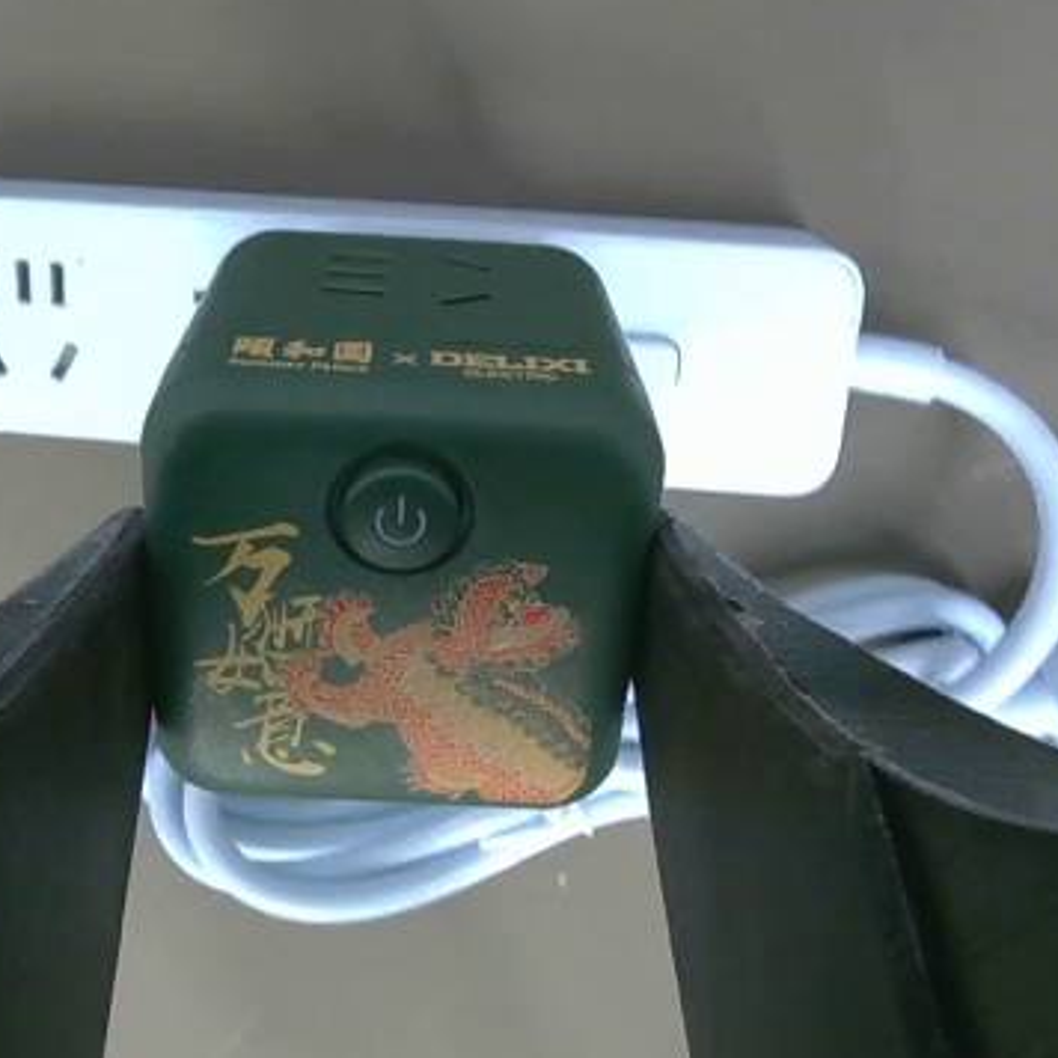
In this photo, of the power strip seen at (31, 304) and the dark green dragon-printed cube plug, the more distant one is the power strip.
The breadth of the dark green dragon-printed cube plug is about 2 inches.
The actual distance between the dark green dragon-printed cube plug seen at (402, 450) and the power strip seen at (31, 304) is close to 4 inches.
